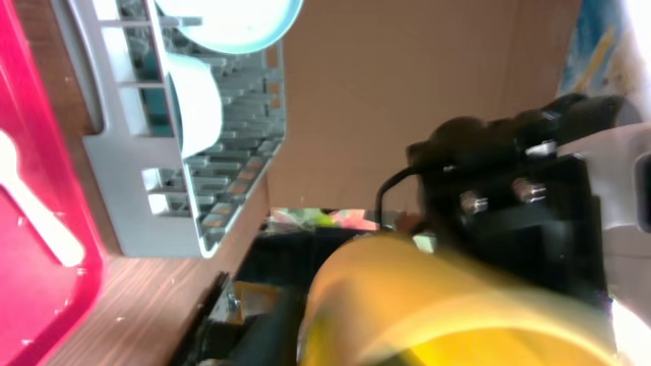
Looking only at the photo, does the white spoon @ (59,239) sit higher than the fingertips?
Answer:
yes
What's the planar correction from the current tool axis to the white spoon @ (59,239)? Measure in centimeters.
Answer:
24.4 centimeters to the left, 10.5 centimeters down
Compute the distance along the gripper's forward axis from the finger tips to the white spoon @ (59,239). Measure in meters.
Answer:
0.175 meters
